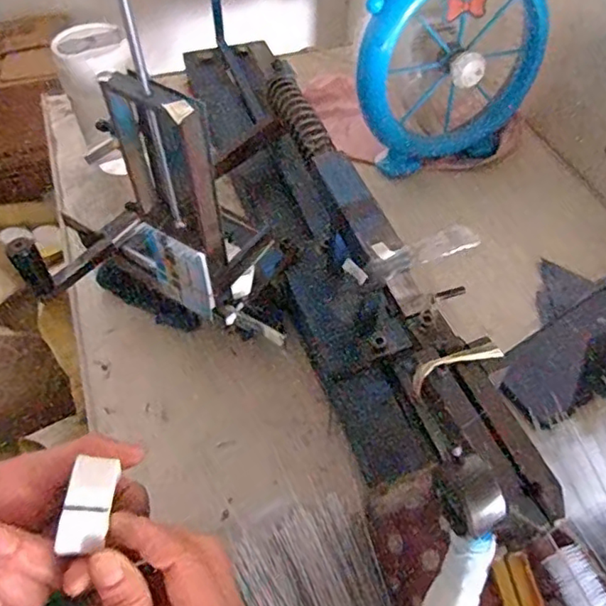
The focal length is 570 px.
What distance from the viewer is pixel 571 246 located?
2.004 feet

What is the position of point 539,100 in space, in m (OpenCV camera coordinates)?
(0.312, -0.266, 0.714)

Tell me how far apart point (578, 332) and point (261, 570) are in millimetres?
353

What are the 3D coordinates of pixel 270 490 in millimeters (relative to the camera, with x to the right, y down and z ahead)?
(-25, 149, 468)

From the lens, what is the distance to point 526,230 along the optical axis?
2.066 ft

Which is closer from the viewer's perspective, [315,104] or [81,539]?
[81,539]

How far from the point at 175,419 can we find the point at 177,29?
0.935 meters

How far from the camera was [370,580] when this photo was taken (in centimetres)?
40.7

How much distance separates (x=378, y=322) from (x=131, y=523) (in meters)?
0.261

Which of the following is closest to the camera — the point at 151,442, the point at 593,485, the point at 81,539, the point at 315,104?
the point at 81,539

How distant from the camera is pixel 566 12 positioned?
0.637 m

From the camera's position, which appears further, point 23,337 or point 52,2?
point 52,2

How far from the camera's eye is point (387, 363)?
47.9 cm

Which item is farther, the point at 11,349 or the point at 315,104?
the point at 315,104

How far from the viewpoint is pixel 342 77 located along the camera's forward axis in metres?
0.771

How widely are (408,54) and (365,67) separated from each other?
9.1 cm

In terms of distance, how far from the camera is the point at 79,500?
287 millimetres

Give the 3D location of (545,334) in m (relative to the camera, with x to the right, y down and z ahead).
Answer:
(0.234, 0.030, 0.535)

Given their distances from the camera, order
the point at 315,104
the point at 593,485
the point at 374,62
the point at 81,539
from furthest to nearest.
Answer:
the point at 315,104 > the point at 374,62 > the point at 593,485 > the point at 81,539

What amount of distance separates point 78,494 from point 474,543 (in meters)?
0.204

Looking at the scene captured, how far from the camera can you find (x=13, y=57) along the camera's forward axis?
1.020 m

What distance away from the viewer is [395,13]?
1.834 feet

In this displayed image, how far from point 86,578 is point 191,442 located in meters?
0.210
